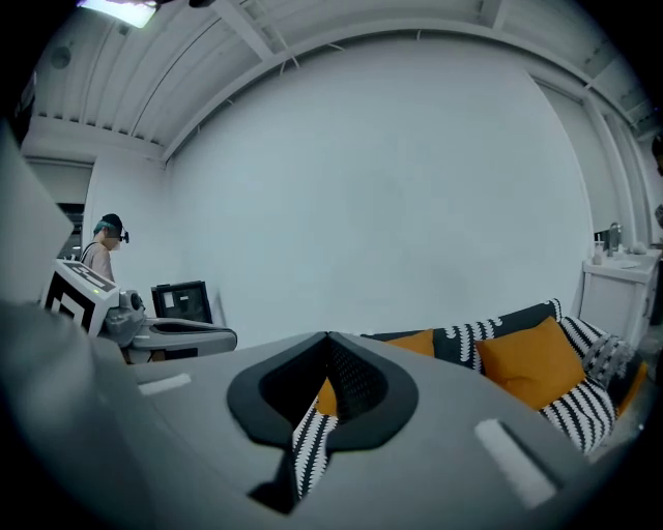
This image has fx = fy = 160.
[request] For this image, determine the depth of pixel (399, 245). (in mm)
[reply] 700 millimeters.
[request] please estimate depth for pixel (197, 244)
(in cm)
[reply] 120.4 centimeters.
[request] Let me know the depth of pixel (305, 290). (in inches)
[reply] 34.0 inches.
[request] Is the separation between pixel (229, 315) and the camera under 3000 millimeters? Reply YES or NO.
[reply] YES.
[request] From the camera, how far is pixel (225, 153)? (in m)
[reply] 1.040 meters.
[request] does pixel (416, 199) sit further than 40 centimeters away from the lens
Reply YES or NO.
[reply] YES.
